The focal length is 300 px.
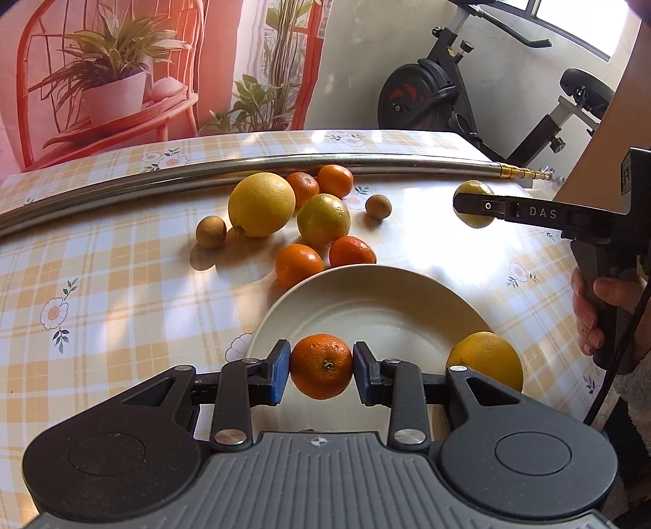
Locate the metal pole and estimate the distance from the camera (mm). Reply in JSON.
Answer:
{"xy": [204, 175], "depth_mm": 283}

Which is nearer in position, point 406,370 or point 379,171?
point 406,370

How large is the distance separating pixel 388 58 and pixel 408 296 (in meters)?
1.488

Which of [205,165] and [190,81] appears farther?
[190,81]

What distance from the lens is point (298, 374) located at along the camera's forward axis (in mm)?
134

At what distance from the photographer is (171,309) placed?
0.207 m

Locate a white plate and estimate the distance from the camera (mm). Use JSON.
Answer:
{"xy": [366, 301], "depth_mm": 232}

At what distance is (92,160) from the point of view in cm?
31.4

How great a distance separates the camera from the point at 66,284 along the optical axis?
0.196 m

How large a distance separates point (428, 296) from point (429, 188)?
0.694 feet

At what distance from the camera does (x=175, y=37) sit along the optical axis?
416mm

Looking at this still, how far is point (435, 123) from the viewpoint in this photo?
104.3 centimetres

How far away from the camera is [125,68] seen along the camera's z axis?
0.375m

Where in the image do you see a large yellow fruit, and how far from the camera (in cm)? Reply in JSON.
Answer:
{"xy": [261, 204], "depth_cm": 23.5}

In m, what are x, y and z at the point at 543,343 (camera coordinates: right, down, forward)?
(0.234, 0.070, 0.249)

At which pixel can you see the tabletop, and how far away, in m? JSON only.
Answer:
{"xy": [122, 293], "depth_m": 0.205}

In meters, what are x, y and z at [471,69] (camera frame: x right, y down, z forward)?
(0.696, -0.942, 1.026)

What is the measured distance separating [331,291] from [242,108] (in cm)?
73.0

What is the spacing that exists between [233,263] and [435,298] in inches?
6.58

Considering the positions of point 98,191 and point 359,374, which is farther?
point 98,191

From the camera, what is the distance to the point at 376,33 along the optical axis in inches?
42.54

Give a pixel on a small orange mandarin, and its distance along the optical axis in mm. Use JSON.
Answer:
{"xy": [322, 366], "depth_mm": 132}
